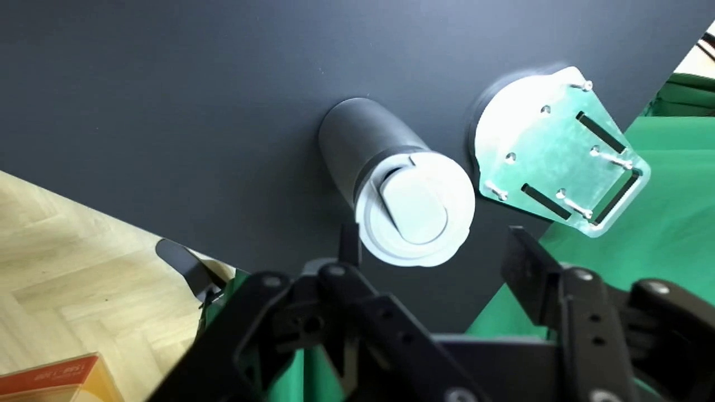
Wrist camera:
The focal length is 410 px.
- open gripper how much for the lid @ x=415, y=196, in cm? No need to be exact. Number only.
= 9
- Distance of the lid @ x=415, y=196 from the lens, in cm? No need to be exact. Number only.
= 27
